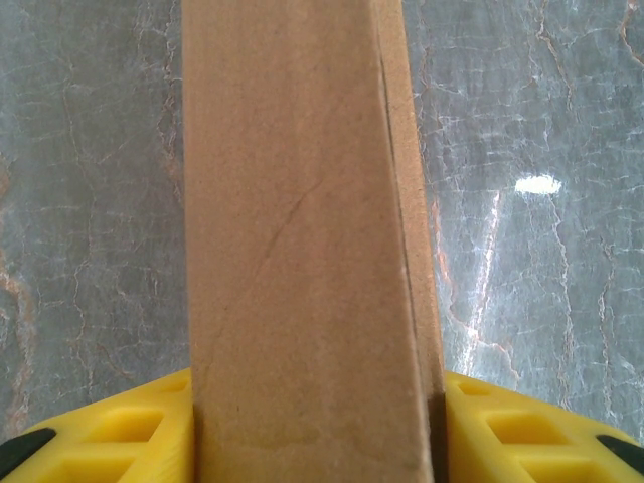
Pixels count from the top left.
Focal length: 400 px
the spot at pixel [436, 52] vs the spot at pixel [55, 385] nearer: The spot at pixel [55, 385]
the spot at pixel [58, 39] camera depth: 25.4 cm
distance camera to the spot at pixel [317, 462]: 7.0 cm
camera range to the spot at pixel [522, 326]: 24.9 cm
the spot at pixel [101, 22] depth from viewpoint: 25.8 cm
